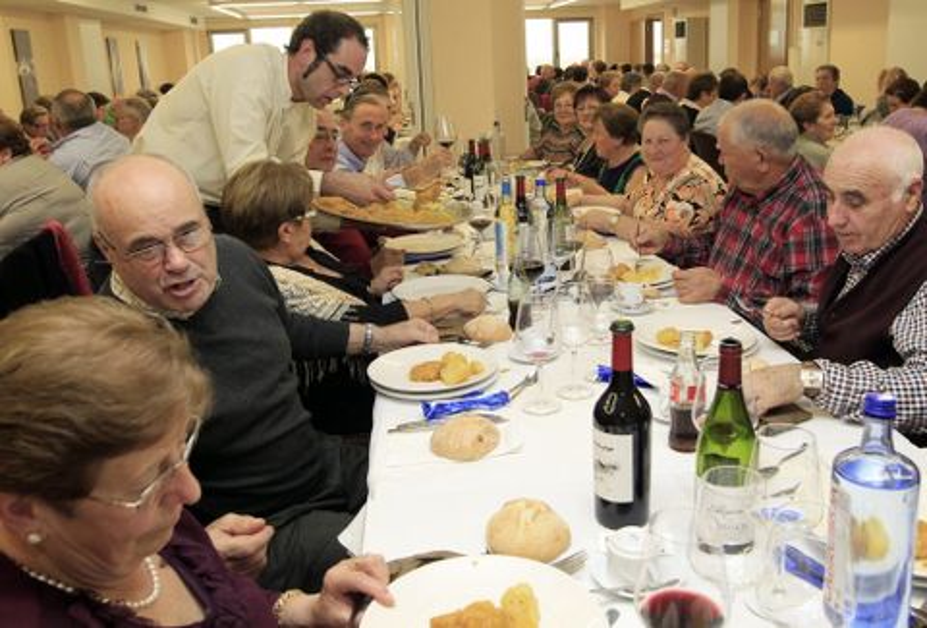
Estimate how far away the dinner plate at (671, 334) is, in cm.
213.9
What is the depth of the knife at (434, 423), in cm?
167.4
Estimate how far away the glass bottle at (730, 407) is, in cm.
135.3
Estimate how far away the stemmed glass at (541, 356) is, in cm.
189.1
